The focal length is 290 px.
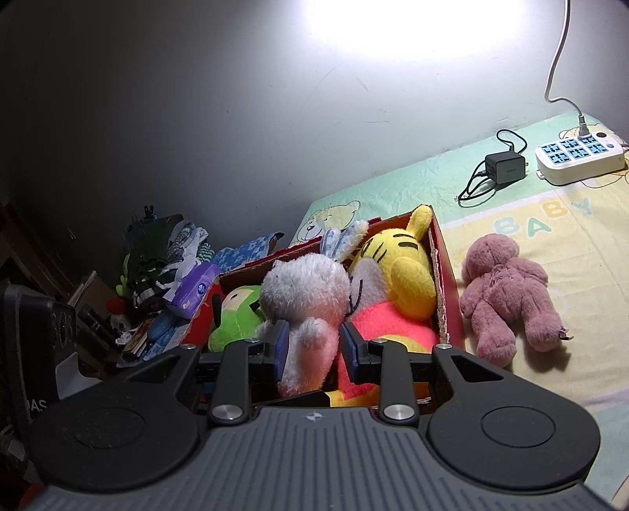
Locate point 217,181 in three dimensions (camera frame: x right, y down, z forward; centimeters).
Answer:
(-29.0, -21.7, 81.0)

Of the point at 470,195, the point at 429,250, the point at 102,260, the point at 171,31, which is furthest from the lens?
the point at 102,260

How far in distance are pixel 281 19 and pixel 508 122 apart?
0.547 metres

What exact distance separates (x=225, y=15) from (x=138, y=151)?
0.533m

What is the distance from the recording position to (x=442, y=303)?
0.553 feet

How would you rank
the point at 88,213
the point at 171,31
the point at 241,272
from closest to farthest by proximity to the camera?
the point at 241,272
the point at 171,31
the point at 88,213

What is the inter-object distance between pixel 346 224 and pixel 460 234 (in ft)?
0.810

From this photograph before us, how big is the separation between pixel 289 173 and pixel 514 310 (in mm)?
632

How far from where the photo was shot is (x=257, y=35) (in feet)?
1.683

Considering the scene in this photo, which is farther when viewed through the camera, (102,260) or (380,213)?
(102,260)

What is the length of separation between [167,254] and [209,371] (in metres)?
0.731

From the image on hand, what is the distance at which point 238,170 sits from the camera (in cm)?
77.2

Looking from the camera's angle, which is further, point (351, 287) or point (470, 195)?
point (470, 195)

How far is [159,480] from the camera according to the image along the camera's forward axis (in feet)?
0.110

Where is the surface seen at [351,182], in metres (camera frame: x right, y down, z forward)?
(0.088, -0.180, 0.716)

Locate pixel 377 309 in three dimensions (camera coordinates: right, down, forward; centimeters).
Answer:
(4.5, 4.0, 21.0)

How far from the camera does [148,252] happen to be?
28.72 inches

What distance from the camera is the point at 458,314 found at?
23.9 cm

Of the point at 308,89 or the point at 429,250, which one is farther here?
the point at 308,89

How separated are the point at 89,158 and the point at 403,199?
3.793 ft

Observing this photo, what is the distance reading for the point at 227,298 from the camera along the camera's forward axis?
34.4cm

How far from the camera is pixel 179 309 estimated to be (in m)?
0.638

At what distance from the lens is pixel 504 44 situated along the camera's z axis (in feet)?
1.282
